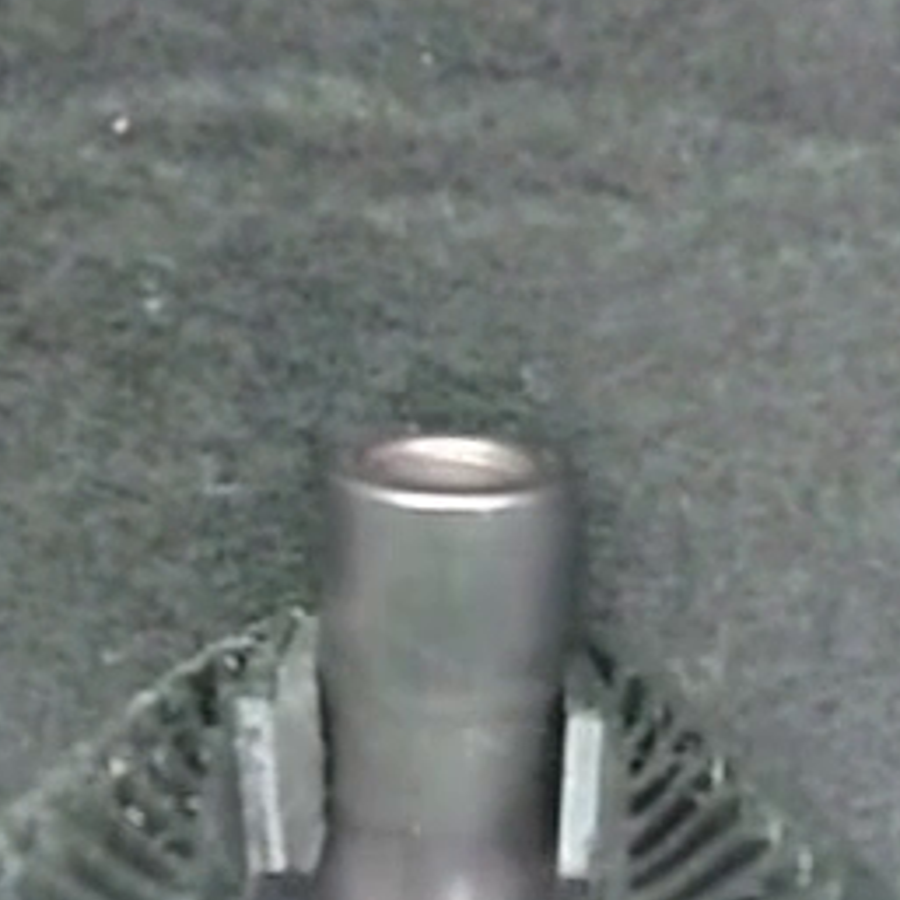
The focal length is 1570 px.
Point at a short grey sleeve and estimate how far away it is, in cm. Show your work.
Location: (450, 628)
Endpoints: (322, 689), (556, 704)
Size in the image = √((556 - 322)² + (704 - 689)²) = 234 px
Real size ≈ 1.7 cm
Distance = focal length · real size / size in the image = 1570 · 1.7 / 234 = 11.4 cm
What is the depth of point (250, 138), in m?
0.111
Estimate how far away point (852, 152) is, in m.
0.109
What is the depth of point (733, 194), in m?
0.110
